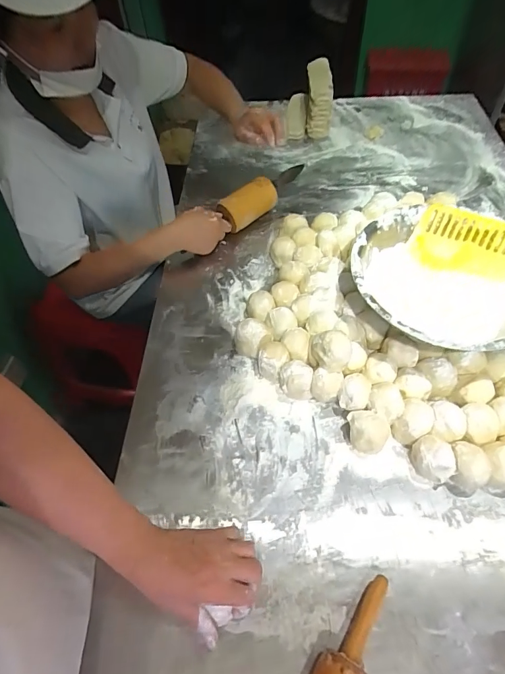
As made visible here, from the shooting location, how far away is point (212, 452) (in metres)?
0.574

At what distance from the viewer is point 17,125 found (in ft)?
2.230

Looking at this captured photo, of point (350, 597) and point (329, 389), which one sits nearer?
point (350, 597)

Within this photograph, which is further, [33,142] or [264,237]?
[264,237]

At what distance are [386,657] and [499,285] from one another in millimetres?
529

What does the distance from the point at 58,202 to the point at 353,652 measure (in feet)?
2.686

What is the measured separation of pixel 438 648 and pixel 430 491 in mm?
169

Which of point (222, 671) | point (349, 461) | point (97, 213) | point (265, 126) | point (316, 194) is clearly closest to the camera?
point (222, 671)

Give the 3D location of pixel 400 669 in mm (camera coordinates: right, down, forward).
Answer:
(161, 360, 433)

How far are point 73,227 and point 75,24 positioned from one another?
0.331 metres

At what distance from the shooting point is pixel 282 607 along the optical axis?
46.8 centimetres

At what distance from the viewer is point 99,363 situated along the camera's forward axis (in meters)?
1.293

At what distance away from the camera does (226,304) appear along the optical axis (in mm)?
735

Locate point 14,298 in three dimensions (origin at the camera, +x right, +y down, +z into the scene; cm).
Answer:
(-65.4, -10.6, 109.6)

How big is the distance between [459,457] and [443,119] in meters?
0.986

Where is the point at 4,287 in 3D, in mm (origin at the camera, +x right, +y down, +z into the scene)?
(-661, -133, 1064)

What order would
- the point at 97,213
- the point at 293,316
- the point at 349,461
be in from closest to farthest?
the point at 349,461 → the point at 293,316 → the point at 97,213

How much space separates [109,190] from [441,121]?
896 mm

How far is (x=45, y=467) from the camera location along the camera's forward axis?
36.2 centimetres

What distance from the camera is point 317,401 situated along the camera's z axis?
609 mm

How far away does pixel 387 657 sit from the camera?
43.8cm

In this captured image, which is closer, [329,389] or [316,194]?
[329,389]

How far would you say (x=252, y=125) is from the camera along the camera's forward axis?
772mm
